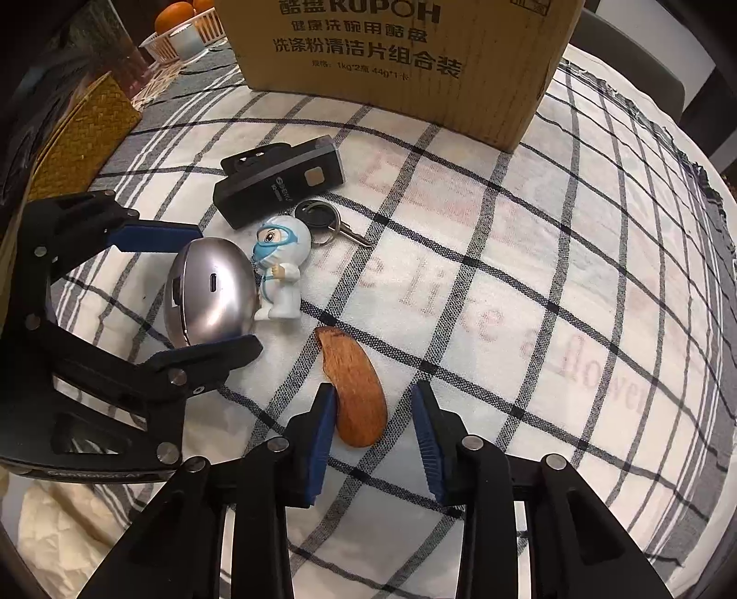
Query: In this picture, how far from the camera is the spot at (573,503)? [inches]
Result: Approximately 1.9 in.
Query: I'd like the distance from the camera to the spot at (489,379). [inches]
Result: Approximately 4.9 in.
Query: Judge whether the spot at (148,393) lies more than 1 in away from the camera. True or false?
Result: True.
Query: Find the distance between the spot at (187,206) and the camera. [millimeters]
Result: Approximately 153 mm.
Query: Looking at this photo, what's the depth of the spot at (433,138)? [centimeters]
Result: Approximately 15.6 cm.
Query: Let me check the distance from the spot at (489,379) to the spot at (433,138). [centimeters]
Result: Approximately 15.1 cm.
